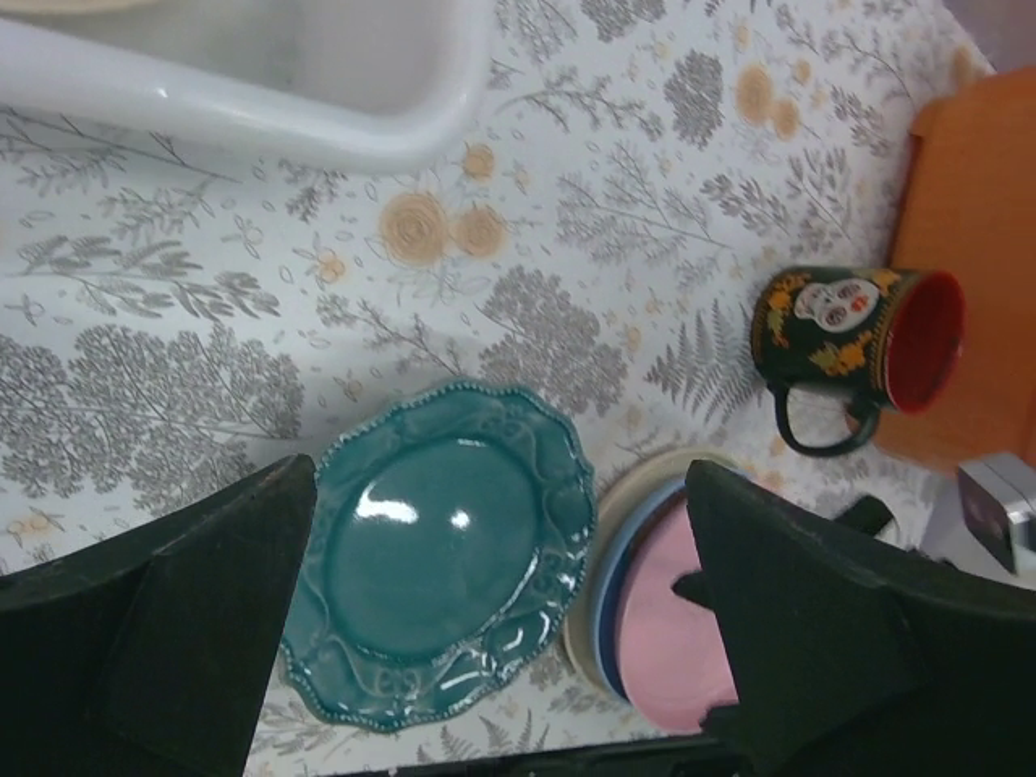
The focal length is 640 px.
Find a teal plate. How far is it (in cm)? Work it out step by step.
Position in the image: (444, 565)
Opposite edges: (408, 726), (480, 384)
Apparent size = sqrt((480 - 408)**2 + (726 - 384)**2) = 349 px
Real size ~ 19.8 cm
Distance from the camera = focal length * real size / apparent size = 640 * 19.8 / 349 = 36.3 cm
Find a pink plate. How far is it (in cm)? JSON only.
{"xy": [674, 667], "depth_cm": 49.1}
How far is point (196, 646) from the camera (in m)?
0.094
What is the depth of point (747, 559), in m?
0.114
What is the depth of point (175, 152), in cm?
28.5
